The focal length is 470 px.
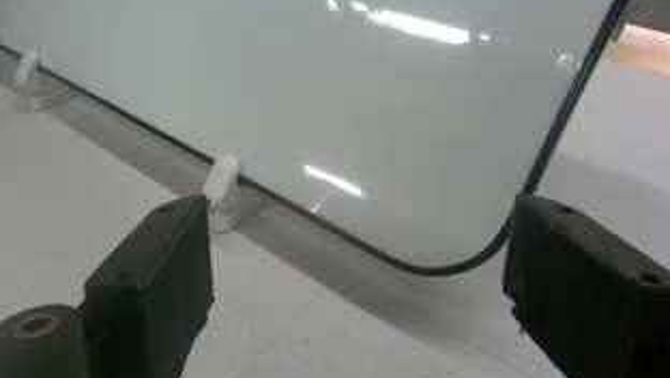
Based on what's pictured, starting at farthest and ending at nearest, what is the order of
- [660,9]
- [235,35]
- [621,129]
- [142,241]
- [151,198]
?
1. [660,9]
2. [621,129]
3. [151,198]
4. [235,35]
5. [142,241]

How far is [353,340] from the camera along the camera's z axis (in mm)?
174

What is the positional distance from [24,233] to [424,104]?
0.185m

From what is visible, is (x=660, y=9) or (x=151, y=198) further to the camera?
(x=660, y=9)

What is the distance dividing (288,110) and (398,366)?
4.22 inches

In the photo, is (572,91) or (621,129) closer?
(572,91)

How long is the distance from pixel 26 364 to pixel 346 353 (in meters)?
0.127

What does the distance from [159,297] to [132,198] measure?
0.173 m

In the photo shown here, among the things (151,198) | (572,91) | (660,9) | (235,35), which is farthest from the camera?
(660,9)

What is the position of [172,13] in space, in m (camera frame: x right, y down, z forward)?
(-0.079, -0.085, 0.225)

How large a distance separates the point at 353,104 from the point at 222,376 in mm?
110

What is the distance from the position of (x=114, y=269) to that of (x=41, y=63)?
25.9 cm

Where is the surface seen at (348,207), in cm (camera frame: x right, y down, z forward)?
(0.5, 0.7, 17.8)

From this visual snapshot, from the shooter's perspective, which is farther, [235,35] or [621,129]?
[621,129]

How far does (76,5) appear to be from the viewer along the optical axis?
0.856 feet

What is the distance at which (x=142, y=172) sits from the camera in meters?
0.243

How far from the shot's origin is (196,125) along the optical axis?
21.2 cm

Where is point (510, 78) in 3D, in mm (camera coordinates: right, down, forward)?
(58, -37, 158)

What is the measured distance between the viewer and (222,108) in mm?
206

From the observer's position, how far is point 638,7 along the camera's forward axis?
4.411ft

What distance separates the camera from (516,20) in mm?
159

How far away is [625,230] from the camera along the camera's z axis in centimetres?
22.3

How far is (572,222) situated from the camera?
87mm
